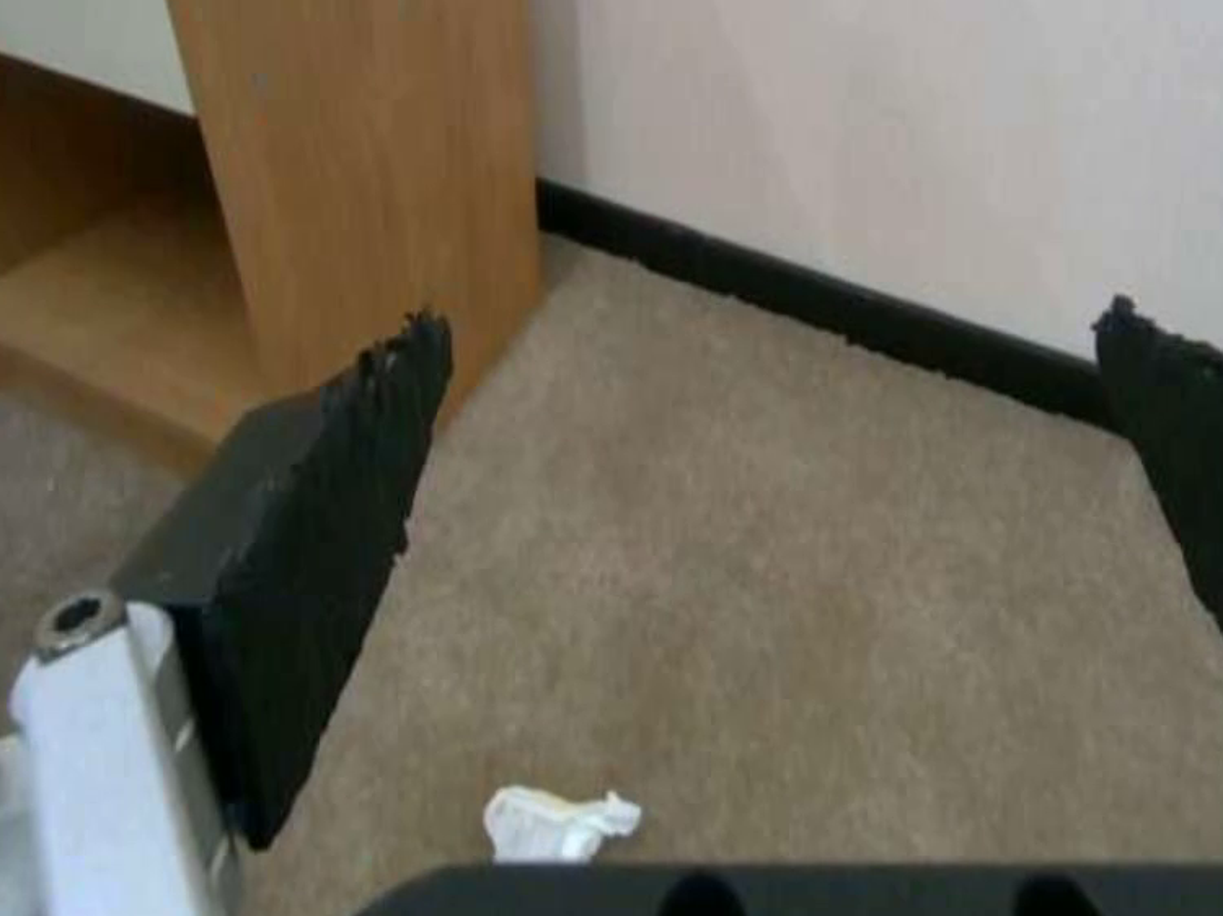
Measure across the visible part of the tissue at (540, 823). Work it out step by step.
Real span ≈ 9.2 cm
Edge pixels: (483, 823), (638, 823)
Apparent span = 638 - 483 = 155 px
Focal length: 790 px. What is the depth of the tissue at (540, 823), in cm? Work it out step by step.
Depth = focal length × real span / apparent span = 790 × 9.2 / 155 = 46.9 cm
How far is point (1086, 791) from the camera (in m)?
0.507
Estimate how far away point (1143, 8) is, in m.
0.572
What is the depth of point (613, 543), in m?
0.623
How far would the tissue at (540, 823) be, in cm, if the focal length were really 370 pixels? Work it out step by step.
Depth = focal length × real span / apparent span = 370 × 9.2 / 155 = 22.0 cm
